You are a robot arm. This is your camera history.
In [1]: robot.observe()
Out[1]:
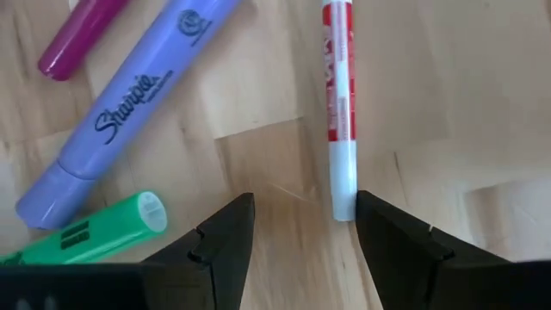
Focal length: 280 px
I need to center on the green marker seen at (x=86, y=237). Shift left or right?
left
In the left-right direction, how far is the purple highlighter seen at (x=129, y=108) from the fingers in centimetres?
left 5.9
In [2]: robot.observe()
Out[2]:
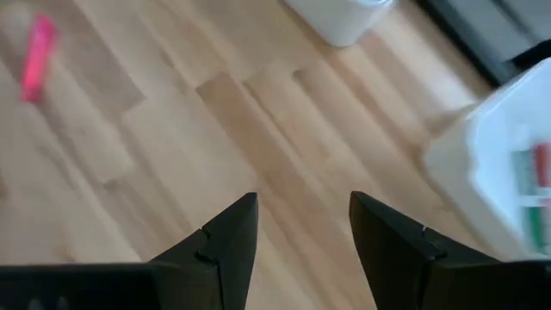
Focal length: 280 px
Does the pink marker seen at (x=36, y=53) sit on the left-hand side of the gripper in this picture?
Yes
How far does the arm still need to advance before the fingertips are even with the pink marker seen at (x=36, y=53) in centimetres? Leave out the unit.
18.5
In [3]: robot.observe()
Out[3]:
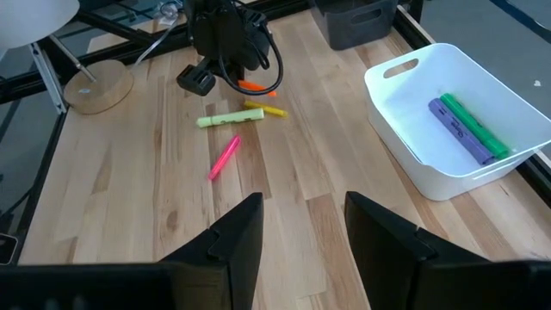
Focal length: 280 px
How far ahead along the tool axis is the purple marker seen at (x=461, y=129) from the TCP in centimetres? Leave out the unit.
27.4
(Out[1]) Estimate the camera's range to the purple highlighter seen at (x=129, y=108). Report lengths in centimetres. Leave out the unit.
9.0
